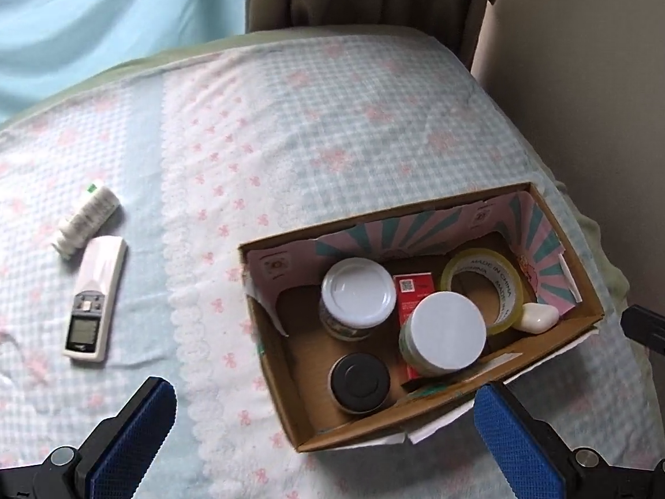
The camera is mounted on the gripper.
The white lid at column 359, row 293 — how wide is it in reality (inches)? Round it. 3 in
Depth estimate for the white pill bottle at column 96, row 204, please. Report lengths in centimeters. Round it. 38 cm
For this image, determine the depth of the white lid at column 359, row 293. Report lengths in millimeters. 326 mm
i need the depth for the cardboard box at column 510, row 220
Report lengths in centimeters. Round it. 38 cm
